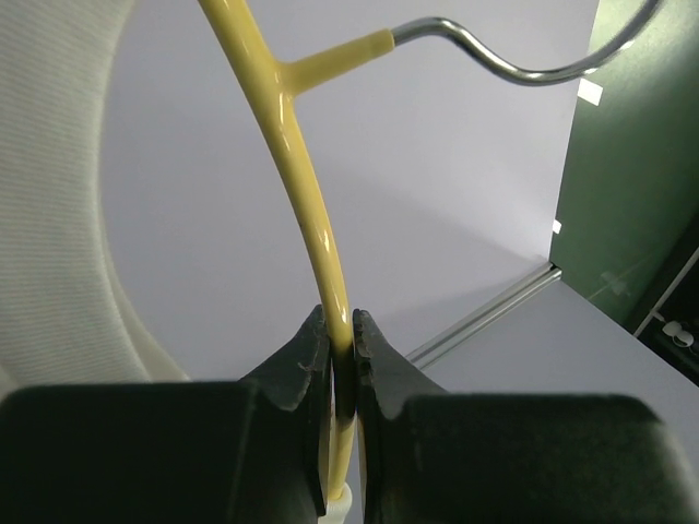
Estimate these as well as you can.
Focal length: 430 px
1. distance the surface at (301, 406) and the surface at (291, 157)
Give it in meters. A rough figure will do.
approx 0.05 m
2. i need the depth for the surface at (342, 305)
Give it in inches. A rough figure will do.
4 in or so.
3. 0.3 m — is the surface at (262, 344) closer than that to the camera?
Nope.
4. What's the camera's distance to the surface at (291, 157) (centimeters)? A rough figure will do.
The camera is 9 cm from the surface at (291, 157).
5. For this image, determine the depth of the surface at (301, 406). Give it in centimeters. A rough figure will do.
Around 7 cm.
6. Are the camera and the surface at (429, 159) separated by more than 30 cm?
Yep.
